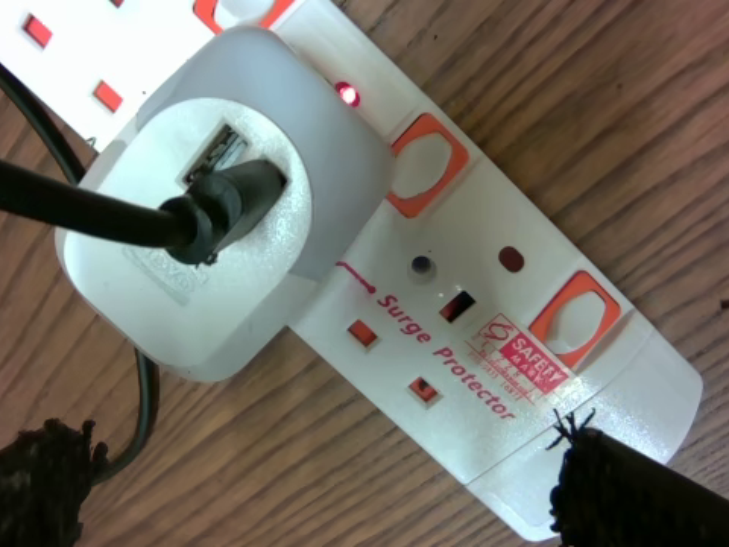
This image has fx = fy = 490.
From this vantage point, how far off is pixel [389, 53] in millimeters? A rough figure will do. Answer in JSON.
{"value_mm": 131}

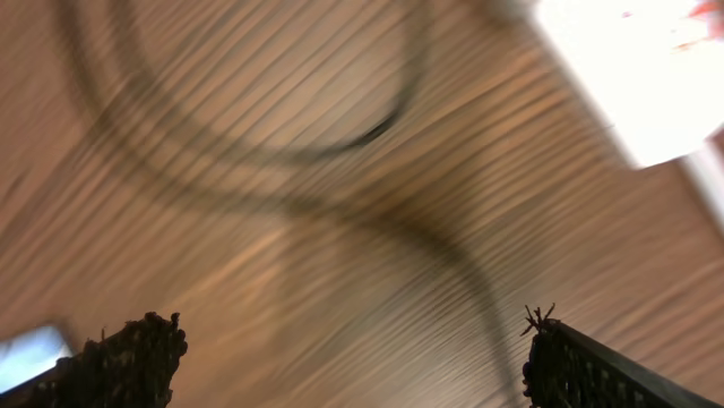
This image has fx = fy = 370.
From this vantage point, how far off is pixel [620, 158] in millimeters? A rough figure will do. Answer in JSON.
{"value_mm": 207}

